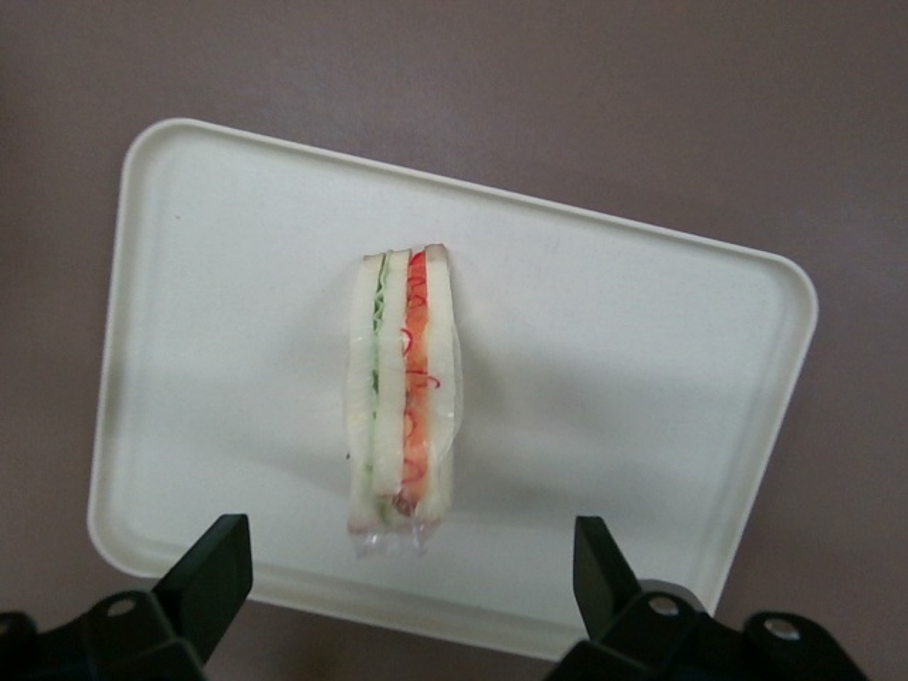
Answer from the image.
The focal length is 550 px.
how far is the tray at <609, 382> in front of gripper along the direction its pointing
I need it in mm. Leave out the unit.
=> 154
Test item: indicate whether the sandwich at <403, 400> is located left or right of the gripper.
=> left
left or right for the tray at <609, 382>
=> right
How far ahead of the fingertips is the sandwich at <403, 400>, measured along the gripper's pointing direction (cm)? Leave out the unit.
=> 8.7
